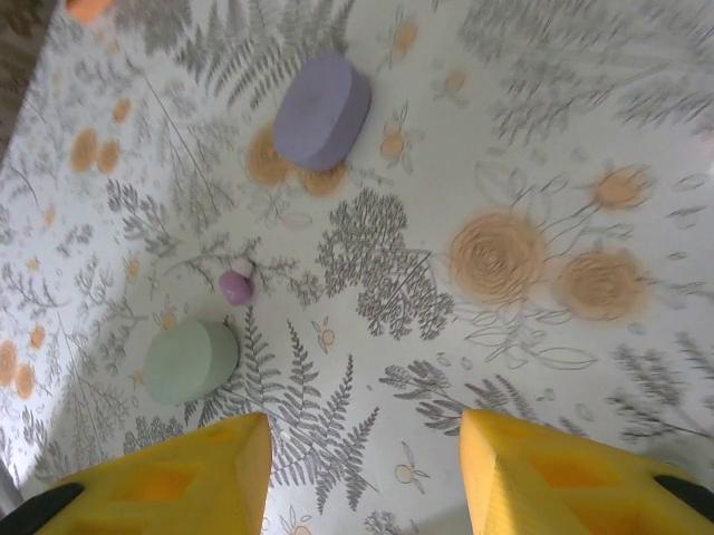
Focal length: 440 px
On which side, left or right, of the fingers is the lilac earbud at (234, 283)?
left

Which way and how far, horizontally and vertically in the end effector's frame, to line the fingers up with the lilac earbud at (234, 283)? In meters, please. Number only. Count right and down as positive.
-0.071, 0.042

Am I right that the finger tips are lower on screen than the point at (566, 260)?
yes

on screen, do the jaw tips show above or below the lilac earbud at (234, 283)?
below

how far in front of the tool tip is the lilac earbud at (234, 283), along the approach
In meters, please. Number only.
0.152

